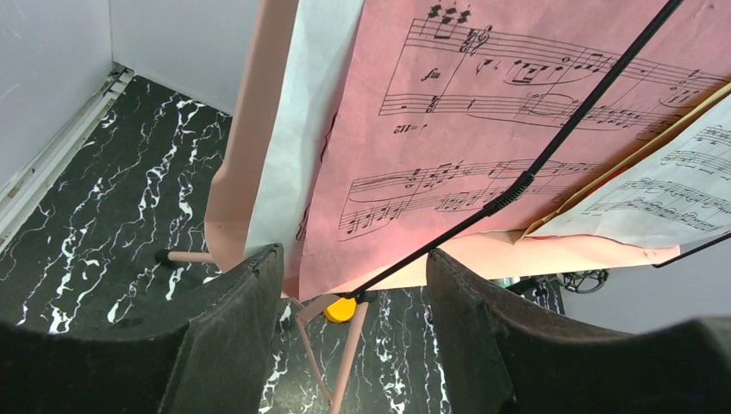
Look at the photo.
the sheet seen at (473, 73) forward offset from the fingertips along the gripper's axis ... 21 mm
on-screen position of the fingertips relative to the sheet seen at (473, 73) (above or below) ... below
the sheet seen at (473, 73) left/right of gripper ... right
